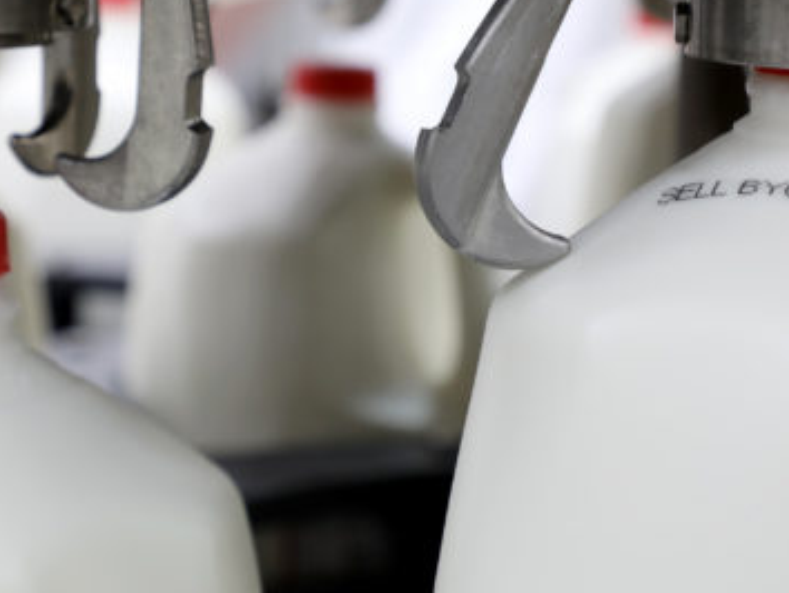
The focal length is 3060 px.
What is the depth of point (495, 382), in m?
0.732
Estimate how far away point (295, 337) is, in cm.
122.8
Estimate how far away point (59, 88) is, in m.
0.866
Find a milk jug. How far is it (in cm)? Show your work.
Position in the image: (297, 288)
Opposite edges: (239, 453), (368, 70)
Span in the image = √((368 - 239)² + (453 - 70)²) = 404 px
Actual span ≈ 16.4 cm
Distance from the camera = focal length × actual span / span in the image = 3060 × 16.4 / 404 = 124.2 cm
